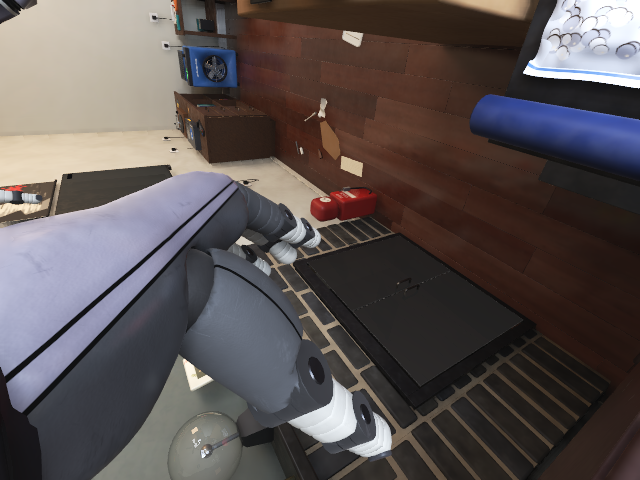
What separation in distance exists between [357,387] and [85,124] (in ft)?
13.918

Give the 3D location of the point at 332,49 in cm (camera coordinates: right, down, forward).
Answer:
(8.9, -134.9, 217.6)

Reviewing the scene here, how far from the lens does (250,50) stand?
10.985 feet

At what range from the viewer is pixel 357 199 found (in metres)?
2.009

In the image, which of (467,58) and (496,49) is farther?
(467,58)

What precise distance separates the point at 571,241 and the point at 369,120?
51.54 inches

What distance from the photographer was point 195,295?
0.071 metres

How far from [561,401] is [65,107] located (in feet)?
15.833

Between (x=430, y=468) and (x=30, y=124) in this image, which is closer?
(x=430, y=468)

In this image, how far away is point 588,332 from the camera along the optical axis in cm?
121.9

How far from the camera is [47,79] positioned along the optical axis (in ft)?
10.637

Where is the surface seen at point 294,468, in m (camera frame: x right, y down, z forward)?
(-0.062, 0.558, 0.750)

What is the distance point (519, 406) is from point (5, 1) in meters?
1.513

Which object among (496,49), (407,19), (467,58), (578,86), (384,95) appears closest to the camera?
(578,86)

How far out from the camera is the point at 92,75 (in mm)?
3410

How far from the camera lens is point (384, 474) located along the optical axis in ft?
2.817

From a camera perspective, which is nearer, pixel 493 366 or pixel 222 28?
pixel 493 366

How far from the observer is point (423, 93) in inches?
63.90

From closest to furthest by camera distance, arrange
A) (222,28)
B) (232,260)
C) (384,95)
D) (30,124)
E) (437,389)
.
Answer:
(232,260)
(437,389)
(384,95)
(30,124)
(222,28)

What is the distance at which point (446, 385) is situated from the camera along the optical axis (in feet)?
3.552

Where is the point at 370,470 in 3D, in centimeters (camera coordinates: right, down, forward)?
(14.2, 64.8, 86.4)

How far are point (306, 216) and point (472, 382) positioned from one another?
151.6 centimetres

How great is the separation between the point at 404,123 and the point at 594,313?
4.134ft
